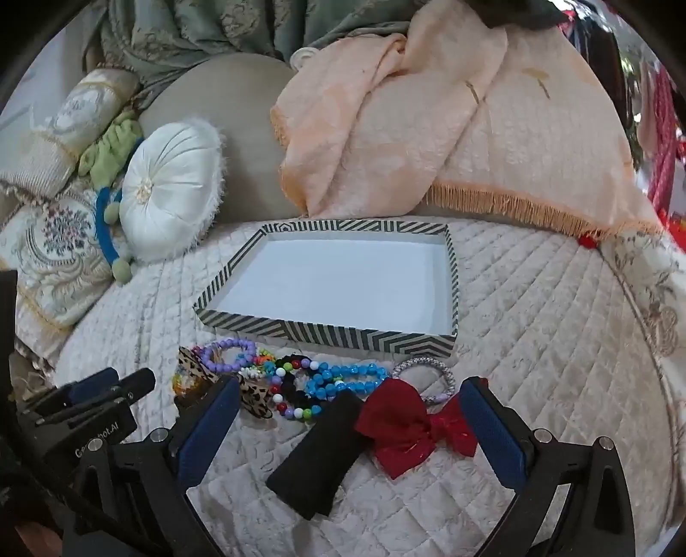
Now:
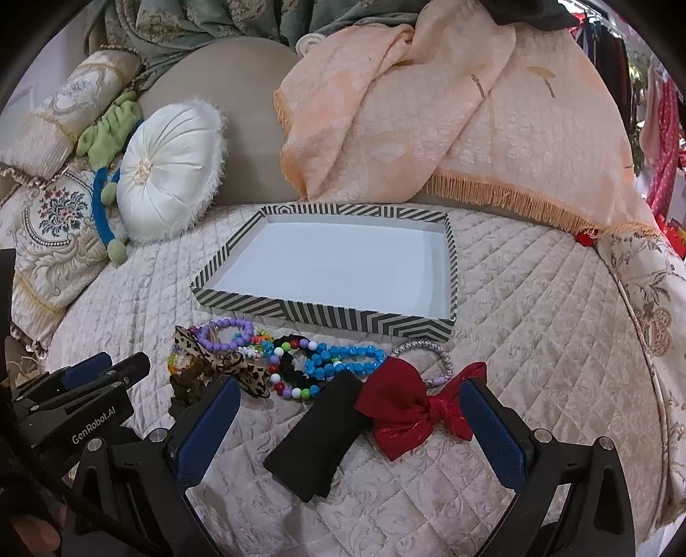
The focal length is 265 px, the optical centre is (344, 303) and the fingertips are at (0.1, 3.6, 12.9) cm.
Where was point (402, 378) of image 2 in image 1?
[402, 397]
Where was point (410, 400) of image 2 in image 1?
[410, 419]
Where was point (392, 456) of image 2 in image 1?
[394, 474]
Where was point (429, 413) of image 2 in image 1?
[431, 431]
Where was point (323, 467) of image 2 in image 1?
[325, 485]
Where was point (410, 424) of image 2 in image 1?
[411, 443]
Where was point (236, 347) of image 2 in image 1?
[239, 368]
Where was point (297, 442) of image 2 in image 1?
[299, 460]
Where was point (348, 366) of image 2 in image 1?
[349, 385]
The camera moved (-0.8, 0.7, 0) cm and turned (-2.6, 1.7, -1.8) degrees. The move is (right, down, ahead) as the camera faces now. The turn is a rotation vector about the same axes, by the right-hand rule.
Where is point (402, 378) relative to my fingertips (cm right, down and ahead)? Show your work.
Match in image 1: (402, 397)
Lens distortion: small
Without the rotation = (402, 397) rotated by (2.6, -1.7, 1.8) degrees = (390, 385)
Shift in x = 390 - 402 = -12 px
Pixels from centre = 390 - 344 = 46 px
Depth = (focal length × move right - pixels from centre × move ahead) / shift = (265 × (-0.8) - 46 × 0) / (-12) = (-212 - 0) / (-12) = -212 / (-12) = 17.7 cm
Right of the camera ≈ 4.0 cm
Down from the camera ≈ 5.2 cm
Offset = (right, down, depth) - fingertips = (4.0, 5.2, 17.7) - (0.1, 3.6, 12.9) = (3.9, 1.6, 4.8) cm
Would closing now pinch that exact spot? no
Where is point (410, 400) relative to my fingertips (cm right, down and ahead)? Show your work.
Match in image 1: (410, 419)
Lens distortion: too large to triangulate
Estimated depth ≈ 18.0 cm
Right of the camera ≈ 4.8 cm
Down from the camera ≈ 7.1 cm
Offset = (right, down, depth) - fingertips = (4.8, 7.1, 18.0) - (0.1, 3.6, 12.9) = (4.7, 3.5, 5.1) cm
Would closing now pinch that exact spot? no
